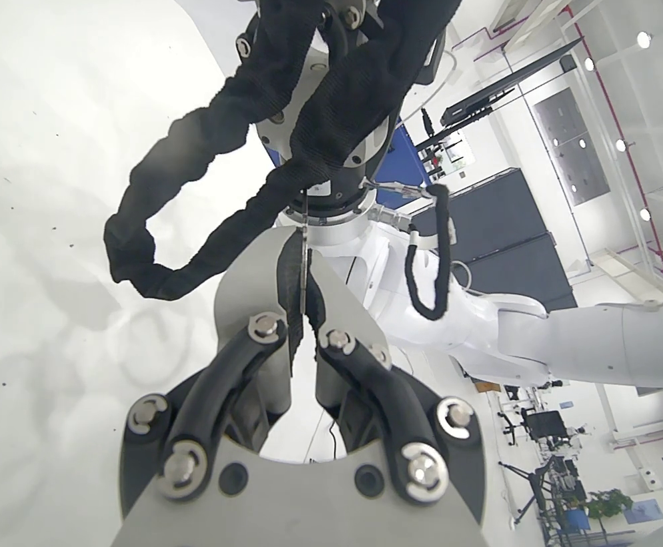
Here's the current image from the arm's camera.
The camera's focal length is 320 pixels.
more remote of the key @ <303, 297> and the point at <13, 410>	point at <13, 410>
camera-to-point at <16, 297> distance (millimeters)	187
the point at <1, 489> distance from viewpoint (millimeters)	149
the point at <257, 171> observed depth (millimeters)	535
the point at <173, 239> ↔ the point at <1, 489> distance (millimeters)	235
